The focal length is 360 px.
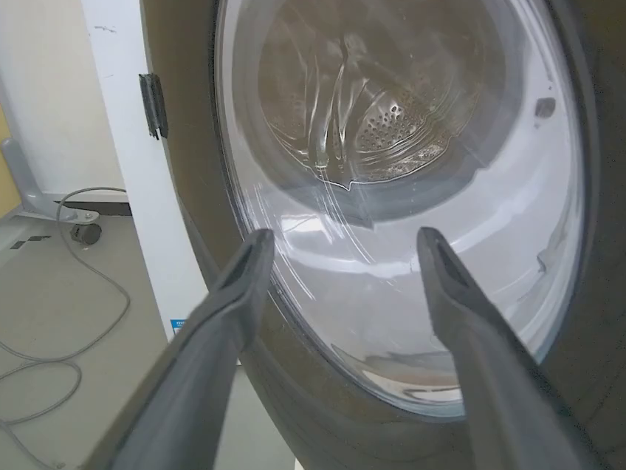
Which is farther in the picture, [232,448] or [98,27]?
[232,448]

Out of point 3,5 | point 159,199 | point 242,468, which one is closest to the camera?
point 159,199

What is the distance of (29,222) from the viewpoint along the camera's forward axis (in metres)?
1.037

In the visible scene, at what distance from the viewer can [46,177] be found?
1.031m

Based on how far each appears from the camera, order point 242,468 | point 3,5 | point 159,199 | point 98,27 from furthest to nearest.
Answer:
1. point 3,5
2. point 242,468
3. point 159,199
4. point 98,27

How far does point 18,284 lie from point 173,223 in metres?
0.639

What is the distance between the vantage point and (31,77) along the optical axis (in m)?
0.874

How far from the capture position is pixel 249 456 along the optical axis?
546mm

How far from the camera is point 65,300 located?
0.825 meters

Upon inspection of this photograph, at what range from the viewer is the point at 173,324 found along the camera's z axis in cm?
58.7

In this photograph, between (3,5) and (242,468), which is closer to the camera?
(242,468)

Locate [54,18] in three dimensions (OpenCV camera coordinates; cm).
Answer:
(-56.1, -47.1, 79.6)

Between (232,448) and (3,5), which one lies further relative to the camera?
(3,5)

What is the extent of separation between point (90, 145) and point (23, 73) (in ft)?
0.673

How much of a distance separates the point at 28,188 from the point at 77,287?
1.108 feet

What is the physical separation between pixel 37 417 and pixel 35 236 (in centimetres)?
58.3

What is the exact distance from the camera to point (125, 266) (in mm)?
914

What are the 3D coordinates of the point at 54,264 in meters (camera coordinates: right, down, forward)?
(-0.617, 0.071, 0.923)

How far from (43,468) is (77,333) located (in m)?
0.260

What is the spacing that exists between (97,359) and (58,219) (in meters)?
0.496

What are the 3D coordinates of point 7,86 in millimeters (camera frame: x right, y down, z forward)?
(-726, -353, 886)

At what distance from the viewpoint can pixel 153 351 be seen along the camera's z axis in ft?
2.316

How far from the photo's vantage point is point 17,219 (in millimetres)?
1009
